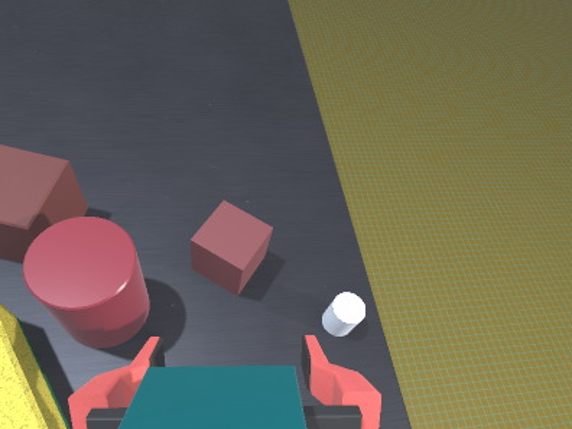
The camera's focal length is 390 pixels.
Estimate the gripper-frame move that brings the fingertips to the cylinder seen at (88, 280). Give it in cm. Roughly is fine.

6 left / 3 up / 0 forward

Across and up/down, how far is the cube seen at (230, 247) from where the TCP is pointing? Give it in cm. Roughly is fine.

0 left / 3 up

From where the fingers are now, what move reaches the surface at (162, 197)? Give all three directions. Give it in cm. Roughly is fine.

5 left / 5 up / 11 forward

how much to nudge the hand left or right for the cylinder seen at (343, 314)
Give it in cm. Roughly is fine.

6 right

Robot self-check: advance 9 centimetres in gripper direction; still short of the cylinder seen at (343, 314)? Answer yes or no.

no

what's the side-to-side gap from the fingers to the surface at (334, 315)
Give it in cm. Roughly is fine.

5 right

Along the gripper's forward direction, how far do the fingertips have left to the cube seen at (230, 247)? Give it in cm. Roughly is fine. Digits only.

5

